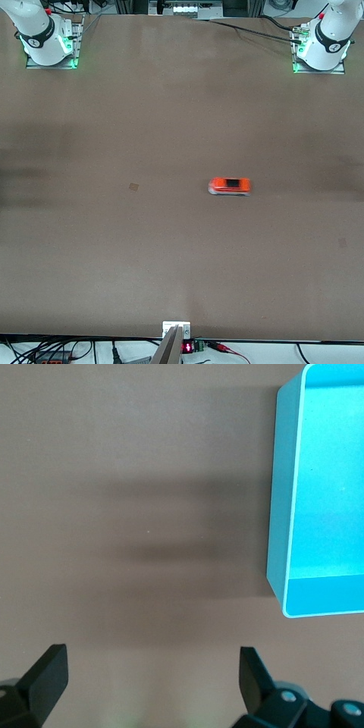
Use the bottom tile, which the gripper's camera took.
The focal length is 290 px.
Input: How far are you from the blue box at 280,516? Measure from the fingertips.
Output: 31.3cm
